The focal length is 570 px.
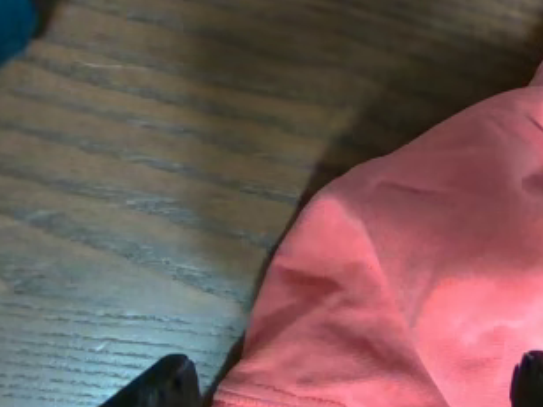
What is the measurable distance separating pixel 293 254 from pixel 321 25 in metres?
0.071

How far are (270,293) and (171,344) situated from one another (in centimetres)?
3.3

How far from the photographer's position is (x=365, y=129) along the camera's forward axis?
0.178 m

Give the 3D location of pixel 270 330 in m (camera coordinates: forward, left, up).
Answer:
(0.175, 0.000, -0.038)

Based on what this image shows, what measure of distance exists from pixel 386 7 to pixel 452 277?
0.088m

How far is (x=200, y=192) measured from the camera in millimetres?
177

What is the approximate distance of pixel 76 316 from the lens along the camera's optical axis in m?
0.178

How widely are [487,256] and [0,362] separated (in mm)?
140

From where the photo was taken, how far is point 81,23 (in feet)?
0.566

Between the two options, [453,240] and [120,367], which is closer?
[453,240]

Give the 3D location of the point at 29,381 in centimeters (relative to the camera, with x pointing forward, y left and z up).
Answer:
(17.8, 6.9, -5.1)

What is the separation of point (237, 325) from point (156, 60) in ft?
0.272

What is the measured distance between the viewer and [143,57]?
0.174m

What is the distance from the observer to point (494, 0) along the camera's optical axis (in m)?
0.177

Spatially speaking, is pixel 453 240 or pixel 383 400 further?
pixel 383 400

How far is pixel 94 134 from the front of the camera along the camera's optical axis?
175 mm

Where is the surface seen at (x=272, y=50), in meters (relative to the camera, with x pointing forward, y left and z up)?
(0.175, -0.001, 0.047)

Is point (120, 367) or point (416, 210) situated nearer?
point (416, 210)

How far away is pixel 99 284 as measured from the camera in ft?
0.582

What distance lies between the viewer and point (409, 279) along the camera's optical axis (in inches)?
5.91

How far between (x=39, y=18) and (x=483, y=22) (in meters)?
0.135
